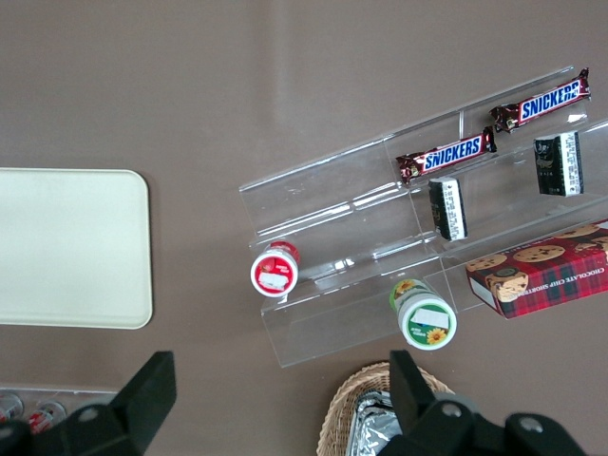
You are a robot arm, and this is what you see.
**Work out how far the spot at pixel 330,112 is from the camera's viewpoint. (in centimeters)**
Roughly 55.3 centimeters from the viewpoint.

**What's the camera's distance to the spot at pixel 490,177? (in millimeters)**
About 551 millimeters.

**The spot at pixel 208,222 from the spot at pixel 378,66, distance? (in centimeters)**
Straight line: 34.3 centimeters.

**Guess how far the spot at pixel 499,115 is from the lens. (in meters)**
Depth: 0.505 meters.

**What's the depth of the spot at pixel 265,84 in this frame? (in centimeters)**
Somewhere near 55.3 centimeters.

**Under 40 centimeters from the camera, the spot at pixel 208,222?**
no

